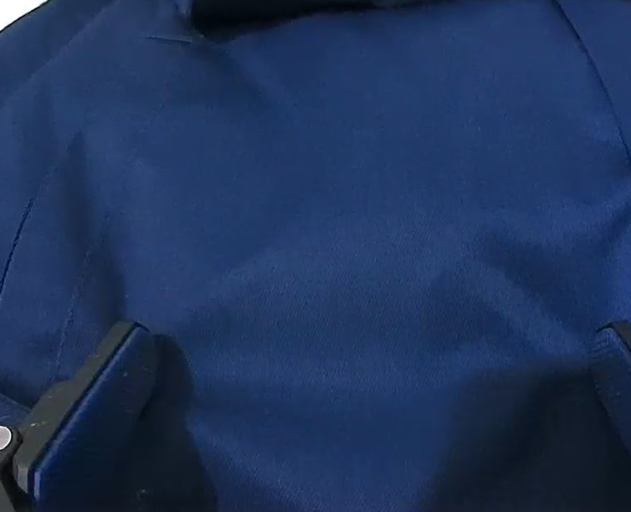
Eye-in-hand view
1. From the camera, how far is point column 408, row 299? A rough figure will do. Spell it out.
four inches
2. What's the spatial distance between point column 535, row 376 and point column 145, row 361? A rough figure will do. Spell it out.
three inches
3. Range to point column 535, row 376? A rough figure will do. Spell it out.
four inches
4. Which is closest to the camera between point column 441, row 398 and point column 85, row 238?
point column 441, row 398
5. Tell me the distance from the viewpoint to point column 145, row 361. A rough figure will do. Spell it out.
four inches
6. Point column 166, row 266 is how far from the camera? A rough figure will do. Spell it out.
five inches
7. How far away from the viewer does point column 183, row 181 sit? A rough figure will do. Spell it out.
five inches
8. need distance point column 441, row 398 to point column 166, row 266
A rough figure will do. Spell it out.
three inches
